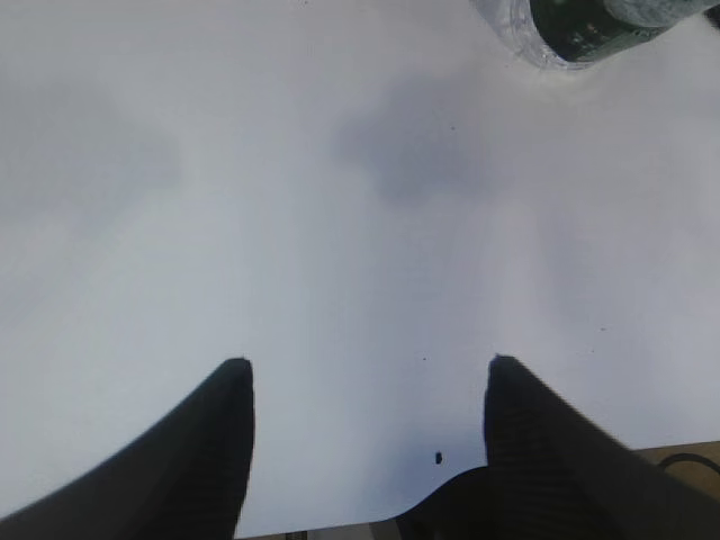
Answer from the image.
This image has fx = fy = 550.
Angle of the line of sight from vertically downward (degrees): 9°
